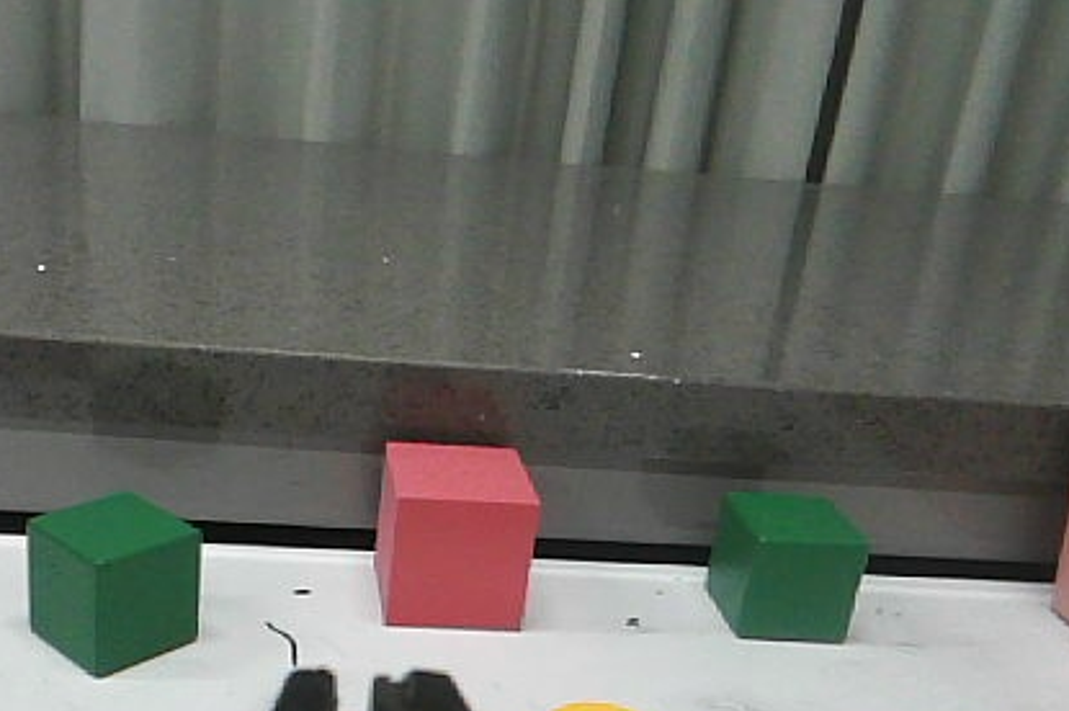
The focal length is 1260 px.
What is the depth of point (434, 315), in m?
0.632
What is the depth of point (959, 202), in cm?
114.1
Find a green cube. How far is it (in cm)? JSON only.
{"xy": [109, 560], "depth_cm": 46.2}
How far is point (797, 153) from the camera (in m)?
1.186
